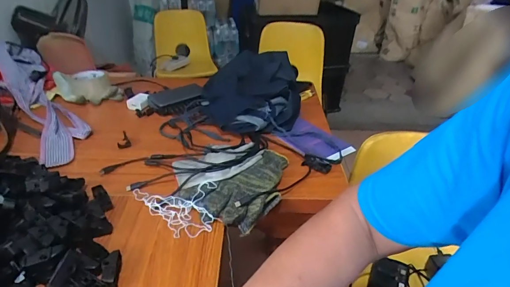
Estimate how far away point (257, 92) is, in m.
0.768
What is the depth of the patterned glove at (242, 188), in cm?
54.5
